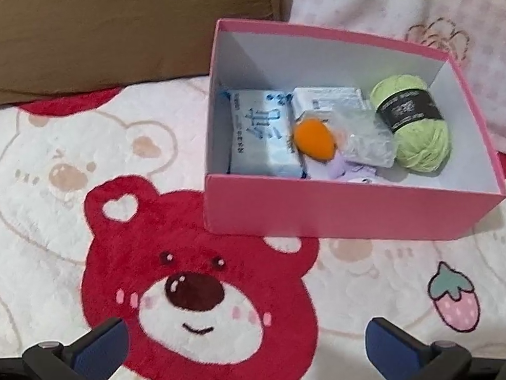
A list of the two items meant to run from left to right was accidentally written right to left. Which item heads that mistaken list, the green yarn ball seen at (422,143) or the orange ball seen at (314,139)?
the green yarn ball
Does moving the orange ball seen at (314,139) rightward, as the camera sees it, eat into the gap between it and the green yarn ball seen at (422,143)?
yes
